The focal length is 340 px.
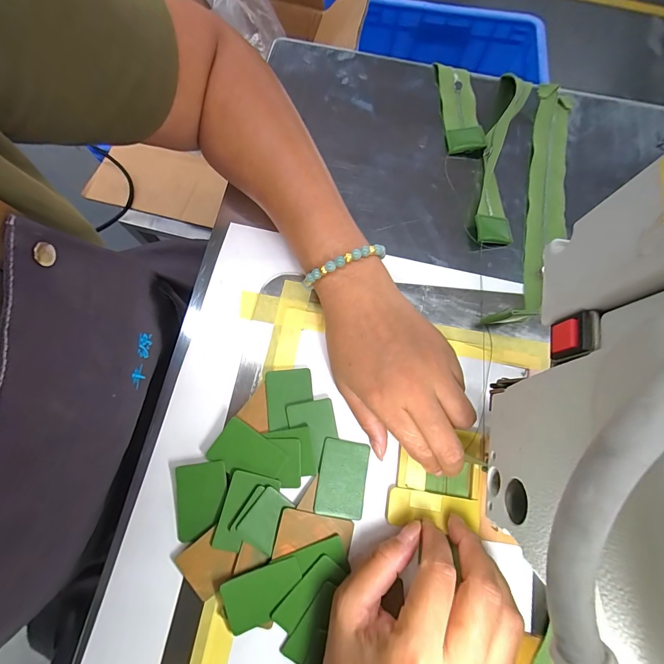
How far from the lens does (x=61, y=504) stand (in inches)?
7.11

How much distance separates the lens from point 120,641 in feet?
0.743

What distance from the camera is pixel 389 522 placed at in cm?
23.9

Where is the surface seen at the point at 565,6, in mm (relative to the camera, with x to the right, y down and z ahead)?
(1201, -1678, 1726)

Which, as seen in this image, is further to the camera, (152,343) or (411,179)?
(411,179)

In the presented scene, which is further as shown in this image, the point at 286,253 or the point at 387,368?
the point at 286,253

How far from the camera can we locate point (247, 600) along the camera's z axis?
0.724ft

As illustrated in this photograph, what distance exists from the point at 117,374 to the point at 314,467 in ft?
0.483

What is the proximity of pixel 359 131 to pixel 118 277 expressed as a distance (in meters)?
0.263

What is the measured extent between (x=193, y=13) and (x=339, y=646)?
43.3cm

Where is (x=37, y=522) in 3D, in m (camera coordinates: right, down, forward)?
(-0.147, 0.095, 0.167)

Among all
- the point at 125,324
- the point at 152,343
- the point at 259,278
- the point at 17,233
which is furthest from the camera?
the point at 259,278

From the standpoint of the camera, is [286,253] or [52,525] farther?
[286,253]

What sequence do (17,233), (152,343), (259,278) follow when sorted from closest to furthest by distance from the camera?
(17,233), (152,343), (259,278)

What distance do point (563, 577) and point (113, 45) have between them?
294 mm

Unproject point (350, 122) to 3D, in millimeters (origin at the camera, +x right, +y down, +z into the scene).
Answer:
(18, -212, 340)

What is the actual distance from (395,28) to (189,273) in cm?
67.4

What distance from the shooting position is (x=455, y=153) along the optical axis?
32.7 centimetres

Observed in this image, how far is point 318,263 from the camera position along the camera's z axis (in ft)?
0.794

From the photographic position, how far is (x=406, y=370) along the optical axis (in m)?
0.212

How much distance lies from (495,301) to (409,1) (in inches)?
27.14

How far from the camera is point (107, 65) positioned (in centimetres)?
19.1

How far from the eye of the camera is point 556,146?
32.7 cm
